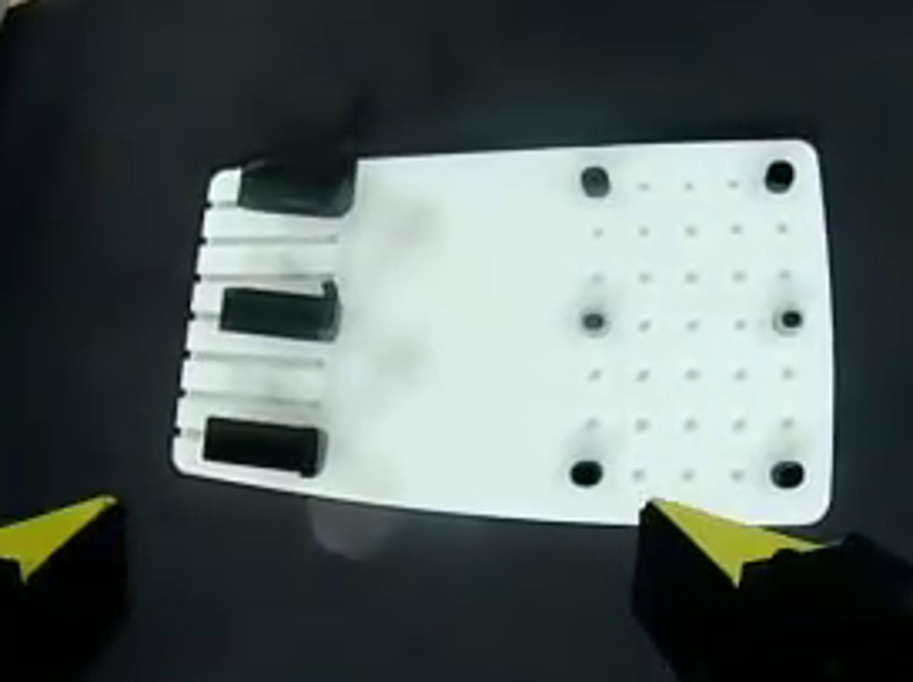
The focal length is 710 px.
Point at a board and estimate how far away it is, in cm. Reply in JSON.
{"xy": [486, 366], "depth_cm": 29.1}
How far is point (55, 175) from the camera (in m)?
0.425
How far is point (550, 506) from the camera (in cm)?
26.7
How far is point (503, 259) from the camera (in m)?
0.301
